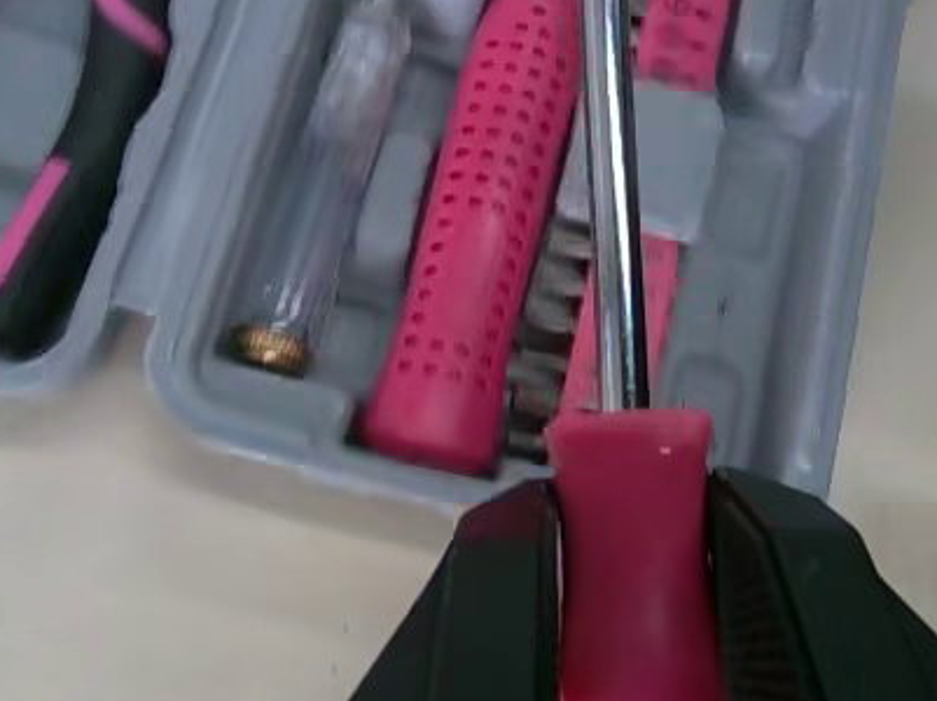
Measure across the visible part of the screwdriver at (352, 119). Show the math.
Real span ~ 1.4 cm
Edges: (313, 106), (384, 130)
Span in pixels = sqrt((384 - 313)**2 + (130 - 106)**2) = 75 px
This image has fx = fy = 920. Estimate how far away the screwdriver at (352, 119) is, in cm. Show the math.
Distance = focal length * real span / span in pixels = 920 * 1.4 / 75 = 17.2 cm
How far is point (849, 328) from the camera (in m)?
0.175
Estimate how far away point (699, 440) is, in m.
0.093
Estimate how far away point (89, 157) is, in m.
0.161
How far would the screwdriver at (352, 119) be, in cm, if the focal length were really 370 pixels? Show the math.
Distance = focal length * real span / span in pixels = 370 * 1.4 / 75 = 6.9 cm
